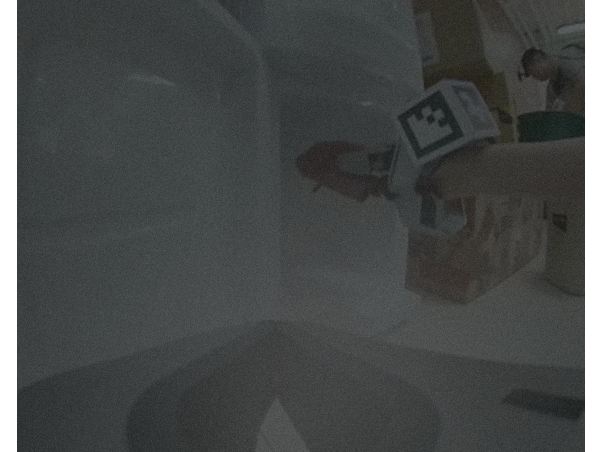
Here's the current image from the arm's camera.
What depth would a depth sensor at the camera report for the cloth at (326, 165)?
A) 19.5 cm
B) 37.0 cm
B
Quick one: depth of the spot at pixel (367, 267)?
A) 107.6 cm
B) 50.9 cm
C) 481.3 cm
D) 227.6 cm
B
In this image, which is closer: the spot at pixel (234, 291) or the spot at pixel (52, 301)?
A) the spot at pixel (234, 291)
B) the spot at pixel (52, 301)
B
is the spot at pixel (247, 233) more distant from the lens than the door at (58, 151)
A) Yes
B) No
A
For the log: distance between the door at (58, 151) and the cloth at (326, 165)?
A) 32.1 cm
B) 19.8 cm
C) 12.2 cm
A
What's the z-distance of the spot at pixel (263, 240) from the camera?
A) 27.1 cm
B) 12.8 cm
A
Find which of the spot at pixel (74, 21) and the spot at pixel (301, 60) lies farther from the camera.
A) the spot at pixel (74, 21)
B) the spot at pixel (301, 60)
B
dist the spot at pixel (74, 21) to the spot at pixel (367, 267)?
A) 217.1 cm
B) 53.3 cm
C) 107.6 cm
B
